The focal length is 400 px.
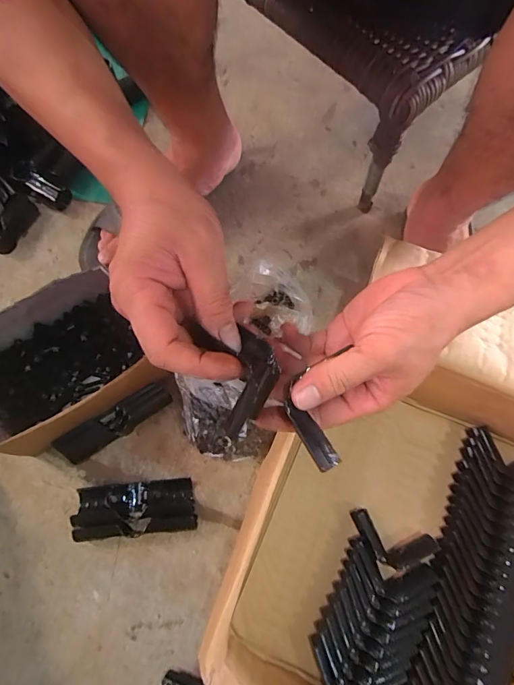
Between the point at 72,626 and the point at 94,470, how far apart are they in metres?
0.163

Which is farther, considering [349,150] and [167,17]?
[349,150]

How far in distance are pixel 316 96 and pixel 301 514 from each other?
0.636m

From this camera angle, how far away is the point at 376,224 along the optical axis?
574 mm

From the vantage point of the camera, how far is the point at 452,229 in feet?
1.506

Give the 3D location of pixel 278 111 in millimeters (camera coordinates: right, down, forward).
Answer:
(35, -371, 644)

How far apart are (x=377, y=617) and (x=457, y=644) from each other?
0.257 feet

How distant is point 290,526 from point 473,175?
1.333 ft

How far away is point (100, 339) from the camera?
513 millimetres

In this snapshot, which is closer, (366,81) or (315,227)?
(366,81)

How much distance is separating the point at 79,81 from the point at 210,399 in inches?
12.47

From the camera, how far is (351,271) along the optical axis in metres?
0.553

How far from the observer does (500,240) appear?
26.5 centimetres

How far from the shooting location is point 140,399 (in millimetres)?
478

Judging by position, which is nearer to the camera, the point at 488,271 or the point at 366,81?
the point at 488,271

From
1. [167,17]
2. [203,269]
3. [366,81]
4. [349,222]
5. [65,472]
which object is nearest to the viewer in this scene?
[203,269]

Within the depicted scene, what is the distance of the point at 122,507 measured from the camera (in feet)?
1.520

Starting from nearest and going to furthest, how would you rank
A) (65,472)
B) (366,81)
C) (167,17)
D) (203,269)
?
1. (203,269)
2. (167,17)
3. (366,81)
4. (65,472)

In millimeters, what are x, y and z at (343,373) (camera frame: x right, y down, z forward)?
(55, 20, 257)

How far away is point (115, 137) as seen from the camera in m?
0.264

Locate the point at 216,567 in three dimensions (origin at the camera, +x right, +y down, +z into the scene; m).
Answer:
(-0.045, 0.253, 0.451)

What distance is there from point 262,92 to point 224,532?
663 mm

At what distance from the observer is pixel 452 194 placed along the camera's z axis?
0.417m
